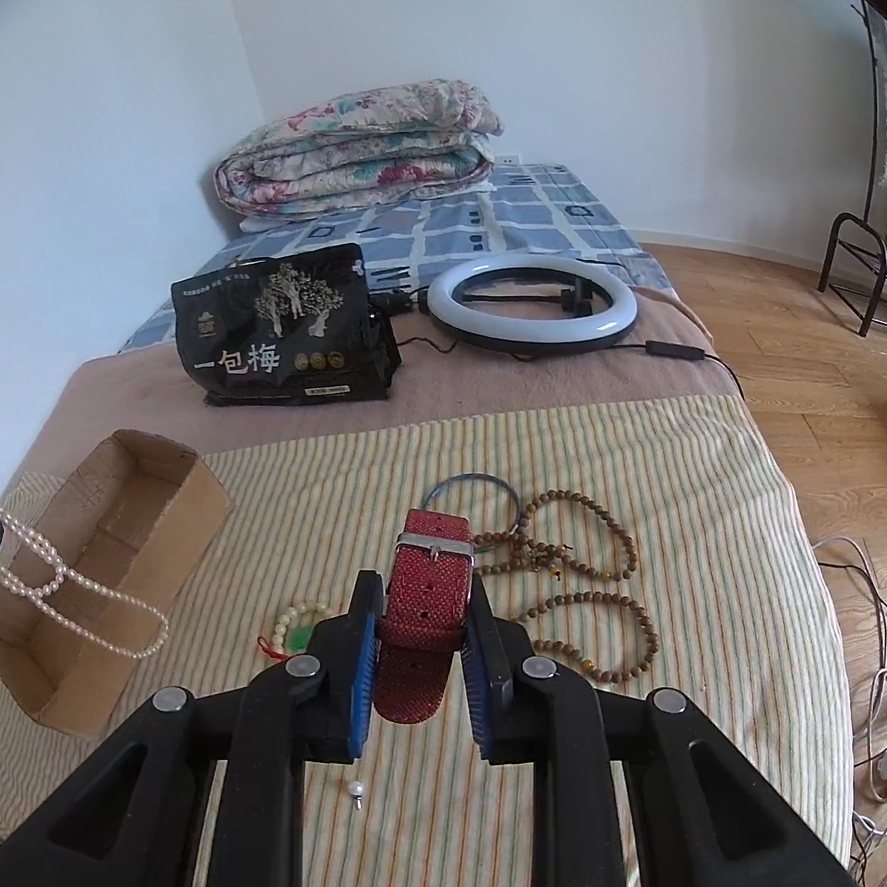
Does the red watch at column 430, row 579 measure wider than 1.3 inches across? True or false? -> false
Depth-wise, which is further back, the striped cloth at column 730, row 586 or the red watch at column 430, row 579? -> striped cloth
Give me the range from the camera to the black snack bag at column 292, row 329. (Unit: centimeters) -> 39.7
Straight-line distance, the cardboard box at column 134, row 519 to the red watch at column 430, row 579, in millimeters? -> 380
